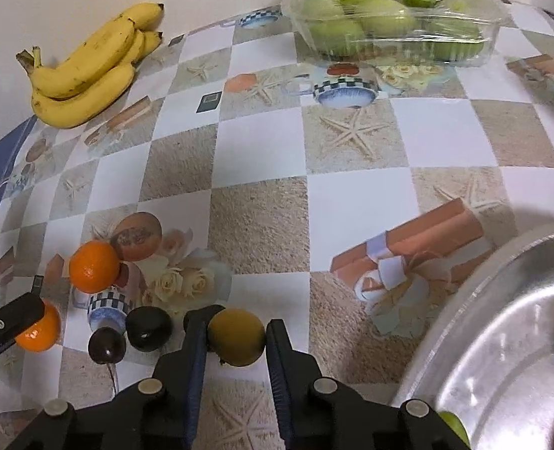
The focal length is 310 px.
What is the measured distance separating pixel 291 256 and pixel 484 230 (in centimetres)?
11.9

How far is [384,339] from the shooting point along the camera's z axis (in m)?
0.145

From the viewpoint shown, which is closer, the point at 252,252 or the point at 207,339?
the point at 207,339

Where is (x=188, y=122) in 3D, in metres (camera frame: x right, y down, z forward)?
(-0.074, -0.090, 0.247)

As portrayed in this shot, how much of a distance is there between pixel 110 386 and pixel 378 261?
0.640 ft

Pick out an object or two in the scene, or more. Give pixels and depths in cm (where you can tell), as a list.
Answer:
- yellow-brown round fruit (237, 338): 11.9 cm
- steel tray (500, 357)

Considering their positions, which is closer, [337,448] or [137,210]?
[337,448]

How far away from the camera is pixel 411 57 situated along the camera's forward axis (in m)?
0.212

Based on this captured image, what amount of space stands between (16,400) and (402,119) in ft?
1.383

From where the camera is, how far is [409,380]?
4.21 inches

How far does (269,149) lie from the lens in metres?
0.210

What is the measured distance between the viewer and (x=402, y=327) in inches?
5.70

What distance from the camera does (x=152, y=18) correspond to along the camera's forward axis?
0.295 meters

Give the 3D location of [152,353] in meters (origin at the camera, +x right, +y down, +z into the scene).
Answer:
(-0.079, 0.083, 0.174)

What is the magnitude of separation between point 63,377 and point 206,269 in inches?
6.25

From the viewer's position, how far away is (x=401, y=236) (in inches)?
6.43

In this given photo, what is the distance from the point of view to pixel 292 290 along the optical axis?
16.9 centimetres

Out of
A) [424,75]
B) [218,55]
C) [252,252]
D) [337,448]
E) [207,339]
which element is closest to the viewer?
[337,448]
